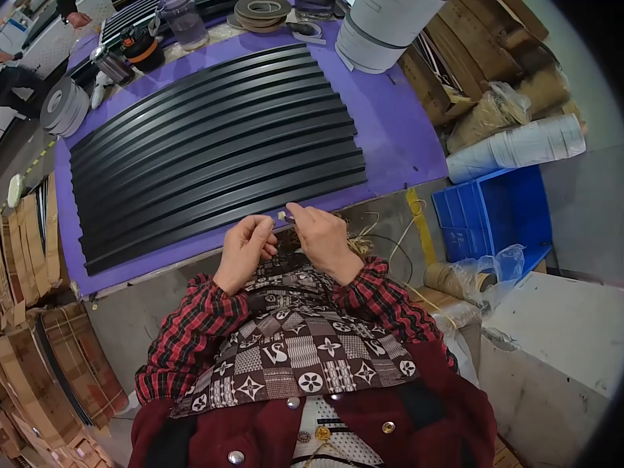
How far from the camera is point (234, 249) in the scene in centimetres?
29.6

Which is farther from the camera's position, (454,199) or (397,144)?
(454,199)

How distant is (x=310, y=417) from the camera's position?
17.1 cm

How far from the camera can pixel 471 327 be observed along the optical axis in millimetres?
874

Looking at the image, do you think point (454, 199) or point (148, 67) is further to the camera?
point (454, 199)

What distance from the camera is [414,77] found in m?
1.164

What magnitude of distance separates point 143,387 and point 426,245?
1.471 m

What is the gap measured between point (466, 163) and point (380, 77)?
3.070ft

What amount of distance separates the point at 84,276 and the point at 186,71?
2.232 ft

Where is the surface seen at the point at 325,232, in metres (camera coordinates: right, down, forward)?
(0.019, -0.002, 0.324)

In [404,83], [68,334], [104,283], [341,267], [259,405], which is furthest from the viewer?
[68,334]

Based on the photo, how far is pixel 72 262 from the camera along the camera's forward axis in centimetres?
44.9

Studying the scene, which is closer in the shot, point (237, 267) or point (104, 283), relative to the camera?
point (237, 267)

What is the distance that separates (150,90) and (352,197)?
65.8 cm

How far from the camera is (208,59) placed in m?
0.505

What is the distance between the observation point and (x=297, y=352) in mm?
205

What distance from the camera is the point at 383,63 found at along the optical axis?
0.545 m

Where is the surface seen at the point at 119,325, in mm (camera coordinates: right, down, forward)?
(-1229, 589, 1093)

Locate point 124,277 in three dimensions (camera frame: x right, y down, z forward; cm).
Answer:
(-49.1, 11.1, 48.3)

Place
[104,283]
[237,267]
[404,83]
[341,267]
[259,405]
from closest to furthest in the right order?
[259,405] → [237,267] → [341,267] → [104,283] → [404,83]

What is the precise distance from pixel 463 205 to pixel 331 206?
0.915 meters

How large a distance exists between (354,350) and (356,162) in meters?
0.428

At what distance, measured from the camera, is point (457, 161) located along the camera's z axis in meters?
1.208
